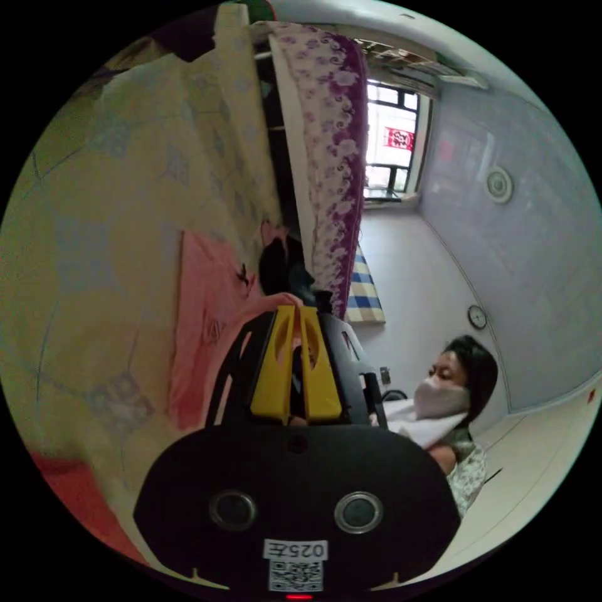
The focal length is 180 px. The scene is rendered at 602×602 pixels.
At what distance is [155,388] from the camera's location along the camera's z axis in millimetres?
183

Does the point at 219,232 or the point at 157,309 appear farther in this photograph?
the point at 219,232

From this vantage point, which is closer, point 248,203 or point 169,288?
point 169,288

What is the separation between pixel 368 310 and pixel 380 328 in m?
0.32

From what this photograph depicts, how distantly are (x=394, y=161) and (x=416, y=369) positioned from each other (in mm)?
4074

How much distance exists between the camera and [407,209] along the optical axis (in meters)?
3.42

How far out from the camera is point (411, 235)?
3049mm

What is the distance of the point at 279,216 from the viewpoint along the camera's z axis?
108.4 cm

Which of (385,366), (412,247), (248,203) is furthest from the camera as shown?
(412,247)

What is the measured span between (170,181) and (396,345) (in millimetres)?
2596

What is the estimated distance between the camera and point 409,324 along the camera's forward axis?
229.0 cm

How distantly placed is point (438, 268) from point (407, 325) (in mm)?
1416

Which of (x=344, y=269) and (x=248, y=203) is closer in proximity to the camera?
(x=248, y=203)

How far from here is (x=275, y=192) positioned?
952 millimetres

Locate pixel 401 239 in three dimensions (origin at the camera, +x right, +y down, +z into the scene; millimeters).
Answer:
(1951, -1333, 3020)

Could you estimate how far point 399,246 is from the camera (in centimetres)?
294.7

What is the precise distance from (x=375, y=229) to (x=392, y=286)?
54.34 inches

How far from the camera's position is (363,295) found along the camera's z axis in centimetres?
246.4

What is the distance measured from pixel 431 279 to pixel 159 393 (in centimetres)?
344.0

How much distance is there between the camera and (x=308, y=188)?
2.873ft

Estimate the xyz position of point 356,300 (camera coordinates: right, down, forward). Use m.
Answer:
(0.759, -0.108, 2.418)

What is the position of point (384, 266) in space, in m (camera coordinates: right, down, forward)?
(1.402, -0.707, 2.784)

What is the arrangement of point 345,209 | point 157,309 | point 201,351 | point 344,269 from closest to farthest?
point 157,309 < point 201,351 < point 345,209 < point 344,269
